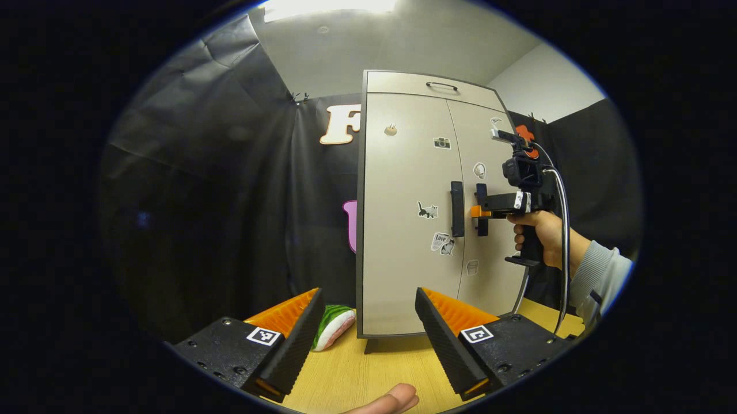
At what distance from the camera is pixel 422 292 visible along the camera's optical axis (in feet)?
0.434

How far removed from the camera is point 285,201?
2.714 feet

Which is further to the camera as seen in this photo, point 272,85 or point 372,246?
point 272,85

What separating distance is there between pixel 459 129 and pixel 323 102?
31.80 inches

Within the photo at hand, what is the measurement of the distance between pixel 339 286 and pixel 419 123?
0.822 metres

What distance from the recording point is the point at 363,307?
0.389m

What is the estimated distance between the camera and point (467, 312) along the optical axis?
90 mm

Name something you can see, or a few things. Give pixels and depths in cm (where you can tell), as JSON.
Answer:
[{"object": "handle", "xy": [441, 87], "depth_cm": 42.7}, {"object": "wooden table", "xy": [357, 374]}, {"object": "beige double-door shoe cabinet", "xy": [402, 241], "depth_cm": 39.7}, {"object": "cable", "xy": [564, 230]}]

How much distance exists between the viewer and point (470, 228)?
1.301ft

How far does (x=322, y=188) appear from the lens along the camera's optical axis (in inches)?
32.53

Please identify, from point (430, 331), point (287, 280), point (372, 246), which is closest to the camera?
point (430, 331)

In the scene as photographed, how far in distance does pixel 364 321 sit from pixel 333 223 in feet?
1.710

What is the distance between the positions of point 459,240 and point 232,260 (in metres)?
0.689

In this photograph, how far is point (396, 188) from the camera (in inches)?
15.90

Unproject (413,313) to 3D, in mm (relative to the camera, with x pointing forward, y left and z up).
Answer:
(388, -112, -296)

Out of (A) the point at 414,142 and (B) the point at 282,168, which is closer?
(A) the point at 414,142

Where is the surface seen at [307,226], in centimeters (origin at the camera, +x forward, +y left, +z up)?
(81.9, 28.3, -8.8)

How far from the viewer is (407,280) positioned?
392 millimetres
